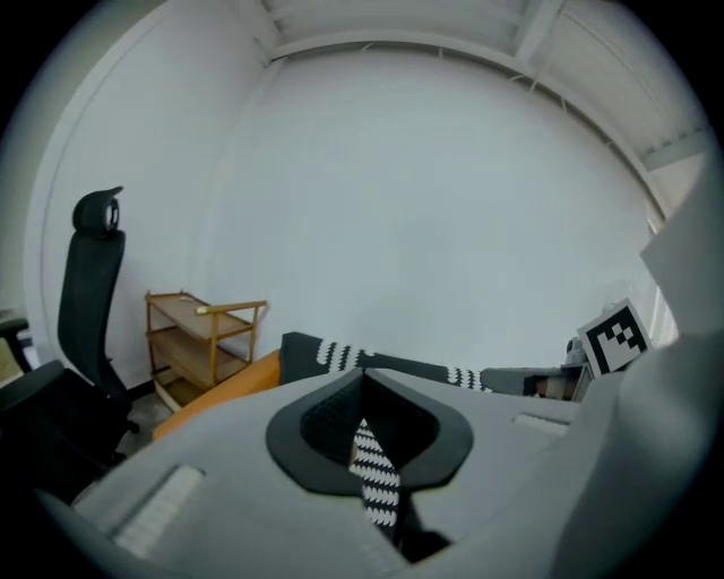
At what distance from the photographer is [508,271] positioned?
519 millimetres

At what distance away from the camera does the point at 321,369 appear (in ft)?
2.12

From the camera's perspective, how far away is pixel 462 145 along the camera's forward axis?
1.649 ft

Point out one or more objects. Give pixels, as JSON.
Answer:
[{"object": "wooden shelf cart", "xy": [198, 338]}, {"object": "black office chair", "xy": [85, 294]}]

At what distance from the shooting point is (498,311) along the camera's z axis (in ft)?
1.73

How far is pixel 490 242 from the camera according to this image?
0.52m

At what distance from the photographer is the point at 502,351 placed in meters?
0.53

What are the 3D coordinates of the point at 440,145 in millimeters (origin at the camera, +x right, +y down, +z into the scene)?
(306, -550, 509)

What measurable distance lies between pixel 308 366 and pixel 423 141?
1.01 meters

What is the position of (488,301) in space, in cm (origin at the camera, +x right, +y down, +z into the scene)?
(45.7, 4.9, 53.0)

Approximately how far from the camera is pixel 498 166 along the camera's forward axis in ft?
1.63

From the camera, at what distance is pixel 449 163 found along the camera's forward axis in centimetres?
51.2

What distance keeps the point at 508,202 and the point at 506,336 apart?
1.714ft
